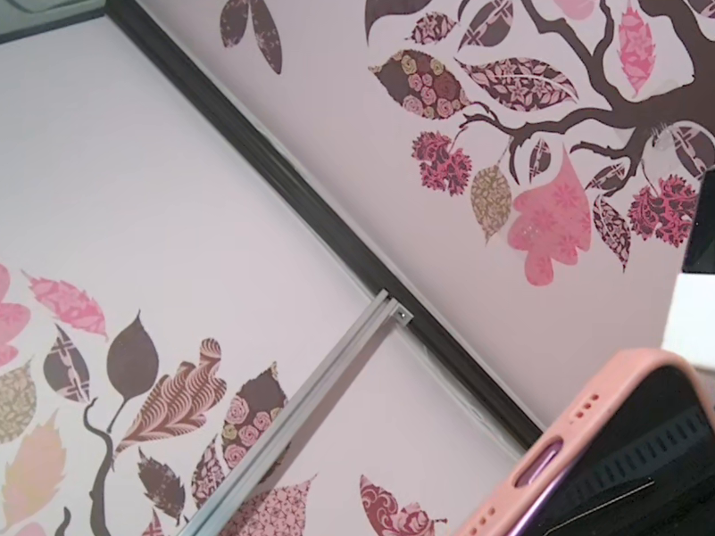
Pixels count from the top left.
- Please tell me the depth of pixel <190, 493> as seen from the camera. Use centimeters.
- 68.6 centimeters
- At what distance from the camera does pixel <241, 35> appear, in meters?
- 0.882 meters
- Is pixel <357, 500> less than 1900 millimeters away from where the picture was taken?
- yes
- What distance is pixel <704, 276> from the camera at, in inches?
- 4.8 inches
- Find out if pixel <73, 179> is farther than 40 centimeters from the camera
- yes
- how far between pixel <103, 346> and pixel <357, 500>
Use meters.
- 0.341 meters
